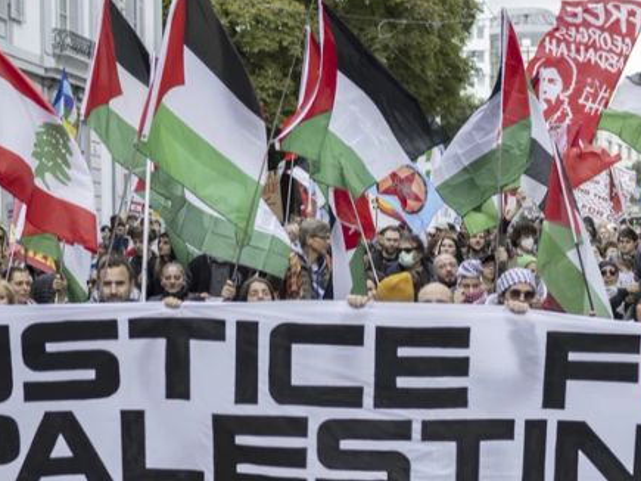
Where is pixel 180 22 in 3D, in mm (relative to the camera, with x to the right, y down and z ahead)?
(-710, -1103, 7601)

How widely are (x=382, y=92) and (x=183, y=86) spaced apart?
167 centimetres

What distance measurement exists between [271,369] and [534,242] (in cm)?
758

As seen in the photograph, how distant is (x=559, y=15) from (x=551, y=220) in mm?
6450

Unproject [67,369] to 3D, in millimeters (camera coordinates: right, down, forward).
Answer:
(-1086, 553, 6386)

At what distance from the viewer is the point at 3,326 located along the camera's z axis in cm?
641

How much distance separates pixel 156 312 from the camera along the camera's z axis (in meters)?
6.41

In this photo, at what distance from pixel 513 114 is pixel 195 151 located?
7.10 feet

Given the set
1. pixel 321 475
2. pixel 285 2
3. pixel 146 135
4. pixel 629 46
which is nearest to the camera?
pixel 321 475

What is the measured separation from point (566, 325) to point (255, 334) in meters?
1.34

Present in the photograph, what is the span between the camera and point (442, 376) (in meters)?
6.36

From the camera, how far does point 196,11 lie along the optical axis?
25.2ft

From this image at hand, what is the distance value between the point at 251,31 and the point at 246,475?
32.4 m

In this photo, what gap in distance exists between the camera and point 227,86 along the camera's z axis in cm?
772

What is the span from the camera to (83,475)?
6.29m

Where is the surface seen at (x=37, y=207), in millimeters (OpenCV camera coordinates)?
(-1775, -207, 9396)

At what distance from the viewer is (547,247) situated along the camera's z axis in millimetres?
7640

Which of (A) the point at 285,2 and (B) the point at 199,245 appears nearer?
(B) the point at 199,245

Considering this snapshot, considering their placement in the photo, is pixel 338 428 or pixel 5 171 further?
pixel 5 171

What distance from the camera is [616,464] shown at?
626 cm

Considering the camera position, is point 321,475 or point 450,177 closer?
point 321,475

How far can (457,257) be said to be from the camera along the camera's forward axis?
13729 millimetres

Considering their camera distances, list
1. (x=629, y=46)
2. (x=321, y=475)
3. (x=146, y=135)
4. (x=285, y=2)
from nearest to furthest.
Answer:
(x=321, y=475), (x=146, y=135), (x=629, y=46), (x=285, y=2)
